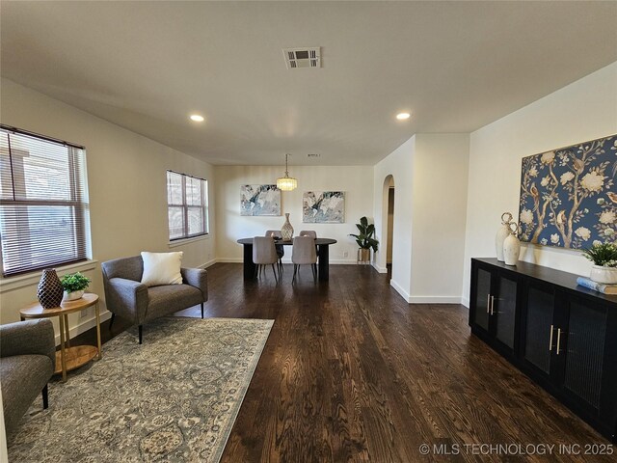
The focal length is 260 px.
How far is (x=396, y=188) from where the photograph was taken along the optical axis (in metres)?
4.53

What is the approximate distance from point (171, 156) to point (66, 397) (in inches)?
151

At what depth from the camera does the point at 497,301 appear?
2.53 metres

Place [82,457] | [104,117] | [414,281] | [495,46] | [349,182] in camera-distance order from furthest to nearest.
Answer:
[349,182], [414,281], [104,117], [495,46], [82,457]

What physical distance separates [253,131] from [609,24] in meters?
3.28

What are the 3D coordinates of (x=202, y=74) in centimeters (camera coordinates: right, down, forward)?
(-85, -126, 210)

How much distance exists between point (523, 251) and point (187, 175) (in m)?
5.52

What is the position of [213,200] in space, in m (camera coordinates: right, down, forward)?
(-2.39, -0.79, 6.57)

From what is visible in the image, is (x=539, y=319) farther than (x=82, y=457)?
Yes

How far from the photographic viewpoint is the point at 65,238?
2.74 m

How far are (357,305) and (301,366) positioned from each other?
1.66m

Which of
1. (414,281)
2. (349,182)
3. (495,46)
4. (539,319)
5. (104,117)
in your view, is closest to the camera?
(495,46)

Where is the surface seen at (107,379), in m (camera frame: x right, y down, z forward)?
(-1.60, 1.18, 2.08)

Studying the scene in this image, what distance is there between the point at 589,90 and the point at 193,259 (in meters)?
6.05

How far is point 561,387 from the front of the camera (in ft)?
6.08

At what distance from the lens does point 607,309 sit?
1.58 m

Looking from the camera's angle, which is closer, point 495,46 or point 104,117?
point 495,46

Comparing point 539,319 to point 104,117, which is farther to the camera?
point 104,117

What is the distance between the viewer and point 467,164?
3633 mm

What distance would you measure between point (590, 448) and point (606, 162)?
1.90 m

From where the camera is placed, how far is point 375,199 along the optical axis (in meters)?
6.33

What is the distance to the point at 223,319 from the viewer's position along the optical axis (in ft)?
10.6

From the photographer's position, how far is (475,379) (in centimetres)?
214
